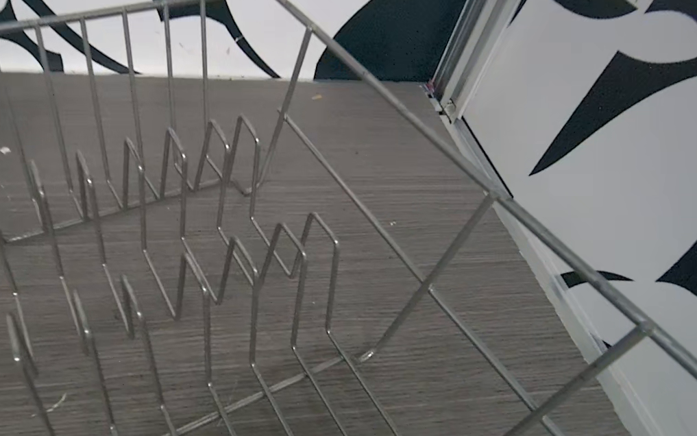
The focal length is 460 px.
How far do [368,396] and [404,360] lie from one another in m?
0.04

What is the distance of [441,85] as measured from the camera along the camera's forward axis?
22.61 inches

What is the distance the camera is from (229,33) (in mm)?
474

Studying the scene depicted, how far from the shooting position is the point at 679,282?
1.203 ft

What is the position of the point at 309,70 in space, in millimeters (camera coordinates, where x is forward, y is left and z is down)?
(528, 49, -147)

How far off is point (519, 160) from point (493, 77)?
0.09 meters

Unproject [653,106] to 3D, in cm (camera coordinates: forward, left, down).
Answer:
(39.2, -20.0, -6.7)

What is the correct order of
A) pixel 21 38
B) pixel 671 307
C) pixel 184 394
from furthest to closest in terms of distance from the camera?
pixel 21 38
pixel 671 307
pixel 184 394

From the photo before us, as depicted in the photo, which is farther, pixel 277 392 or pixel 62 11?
pixel 62 11

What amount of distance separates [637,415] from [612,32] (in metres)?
0.27

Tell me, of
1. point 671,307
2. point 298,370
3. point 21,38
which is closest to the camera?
point 298,370

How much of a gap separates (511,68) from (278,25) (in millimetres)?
231

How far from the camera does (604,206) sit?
16.55 inches

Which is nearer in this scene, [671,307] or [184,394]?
[184,394]

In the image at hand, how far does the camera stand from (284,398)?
0.820ft

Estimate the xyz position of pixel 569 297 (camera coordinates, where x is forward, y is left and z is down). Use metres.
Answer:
(0.440, -0.178, 0.067)

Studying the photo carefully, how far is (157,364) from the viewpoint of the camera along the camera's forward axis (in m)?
0.24

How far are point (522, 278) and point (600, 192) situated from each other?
0.10m

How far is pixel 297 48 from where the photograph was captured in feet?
1.67

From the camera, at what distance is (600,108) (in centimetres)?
42.9

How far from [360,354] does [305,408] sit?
0.05 meters

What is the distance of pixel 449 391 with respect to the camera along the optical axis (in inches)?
11.31
